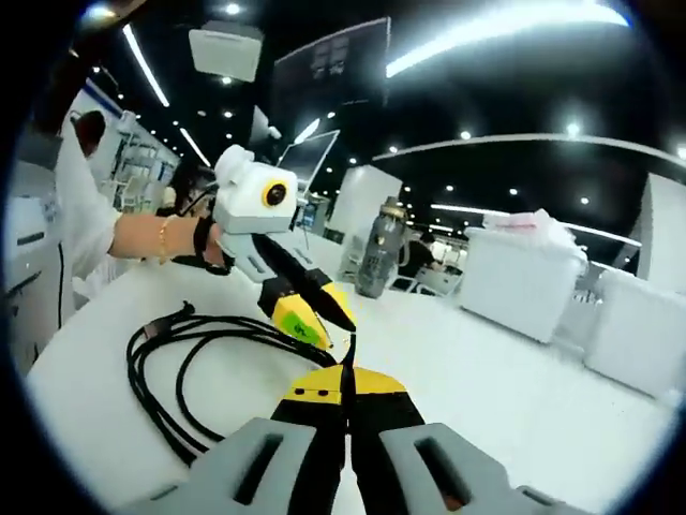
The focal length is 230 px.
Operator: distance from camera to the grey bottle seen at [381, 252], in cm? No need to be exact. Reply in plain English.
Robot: Looking through the camera, the grey bottle seen at [381, 252] is about 51 centimeters away.
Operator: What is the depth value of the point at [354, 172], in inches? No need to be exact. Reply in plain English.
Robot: The depth of the point at [354, 172] is 192 inches.
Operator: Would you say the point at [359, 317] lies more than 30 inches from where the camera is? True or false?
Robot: false
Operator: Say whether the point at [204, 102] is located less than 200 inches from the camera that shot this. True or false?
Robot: true
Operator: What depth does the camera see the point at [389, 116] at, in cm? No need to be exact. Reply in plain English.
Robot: In this image, the depth of the point at [389, 116] is roughly 308 centimeters.
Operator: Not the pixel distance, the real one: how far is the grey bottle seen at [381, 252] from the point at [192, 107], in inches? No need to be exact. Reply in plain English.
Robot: The direct distance between the grey bottle seen at [381, 252] and the point at [192, 107] works out to 207 inches.
